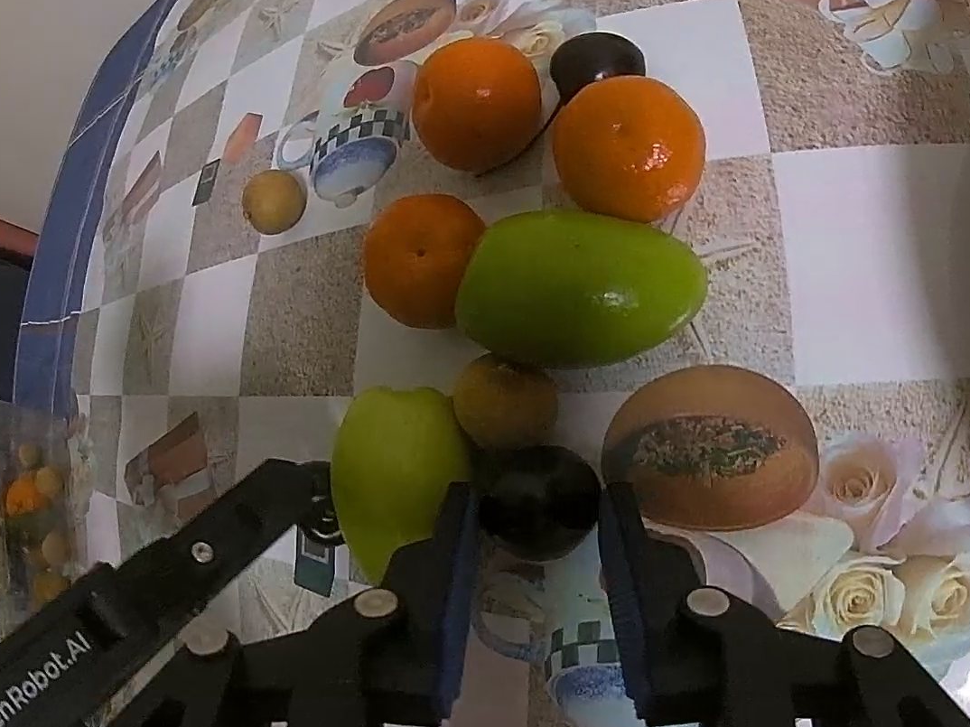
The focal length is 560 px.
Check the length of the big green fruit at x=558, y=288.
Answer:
It measures roughly 5 centimetres.
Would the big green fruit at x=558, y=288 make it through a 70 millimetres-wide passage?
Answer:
yep
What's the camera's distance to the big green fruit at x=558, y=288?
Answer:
Its depth is about 11 centimetres.
